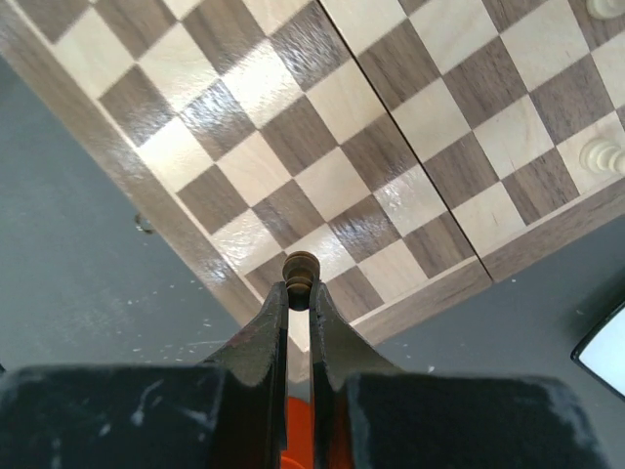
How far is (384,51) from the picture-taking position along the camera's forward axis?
17.8 cm

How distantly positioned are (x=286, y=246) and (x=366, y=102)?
8.9cm

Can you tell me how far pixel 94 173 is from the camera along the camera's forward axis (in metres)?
0.24

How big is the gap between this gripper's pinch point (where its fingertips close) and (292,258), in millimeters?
15

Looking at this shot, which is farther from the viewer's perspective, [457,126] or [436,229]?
[436,229]

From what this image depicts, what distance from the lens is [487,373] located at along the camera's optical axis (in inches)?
10.67

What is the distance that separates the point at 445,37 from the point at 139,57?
147mm

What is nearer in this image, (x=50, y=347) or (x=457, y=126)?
(x=457, y=126)

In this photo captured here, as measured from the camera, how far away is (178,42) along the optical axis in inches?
7.22

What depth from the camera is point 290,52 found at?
0.594 feet

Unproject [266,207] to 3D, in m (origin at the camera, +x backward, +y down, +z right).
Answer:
(-0.211, -0.017, -0.025)

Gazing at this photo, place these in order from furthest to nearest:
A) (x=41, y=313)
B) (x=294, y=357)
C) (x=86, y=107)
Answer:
(x=41, y=313) > (x=86, y=107) > (x=294, y=357)

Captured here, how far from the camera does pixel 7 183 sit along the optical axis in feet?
0.80

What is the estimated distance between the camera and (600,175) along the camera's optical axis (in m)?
0.19

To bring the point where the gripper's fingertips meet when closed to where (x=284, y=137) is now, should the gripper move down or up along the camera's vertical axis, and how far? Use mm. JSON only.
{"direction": "up", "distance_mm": 72}

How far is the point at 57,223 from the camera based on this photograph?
253mm

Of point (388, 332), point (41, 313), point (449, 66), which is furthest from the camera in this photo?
point (41, 313)

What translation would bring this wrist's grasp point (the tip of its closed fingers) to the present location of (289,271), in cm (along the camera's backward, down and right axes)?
(-0.4, -0.7, -0.5)

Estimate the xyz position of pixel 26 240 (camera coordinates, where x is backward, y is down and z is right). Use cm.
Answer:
(-25.9, 0.2, -19.6)

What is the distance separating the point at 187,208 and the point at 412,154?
126 millimetres

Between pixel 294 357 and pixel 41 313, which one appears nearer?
pixel 294 357

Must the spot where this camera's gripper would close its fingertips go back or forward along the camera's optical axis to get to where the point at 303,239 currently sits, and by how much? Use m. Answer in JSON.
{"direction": "forward", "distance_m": 0.068}

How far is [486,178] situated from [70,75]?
0.720ft

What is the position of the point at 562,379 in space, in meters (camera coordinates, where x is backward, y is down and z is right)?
(-0.269, 0.101, 0.178)

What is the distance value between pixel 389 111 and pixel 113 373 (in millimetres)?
180

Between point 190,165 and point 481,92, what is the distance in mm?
152

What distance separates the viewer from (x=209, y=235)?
0.725 feet
